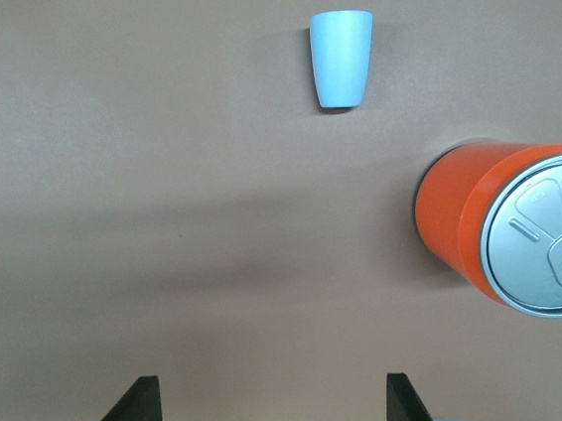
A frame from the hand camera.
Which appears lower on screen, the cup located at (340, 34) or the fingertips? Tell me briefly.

The fingertips are lower in the photo.

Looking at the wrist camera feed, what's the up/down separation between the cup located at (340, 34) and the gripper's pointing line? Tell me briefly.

A correction of 26.7cm up.

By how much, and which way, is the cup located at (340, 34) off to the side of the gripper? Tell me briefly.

Estimate: 6.2cm to the right.

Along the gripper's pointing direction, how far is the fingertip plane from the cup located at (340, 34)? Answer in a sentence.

It's 31.8cm.

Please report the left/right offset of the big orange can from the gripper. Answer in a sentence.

It's 21.9cm to the right.

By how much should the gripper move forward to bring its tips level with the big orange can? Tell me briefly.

Estimated 20.5cm.

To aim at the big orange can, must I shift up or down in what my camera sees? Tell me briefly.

Up in the wrist-cam view.

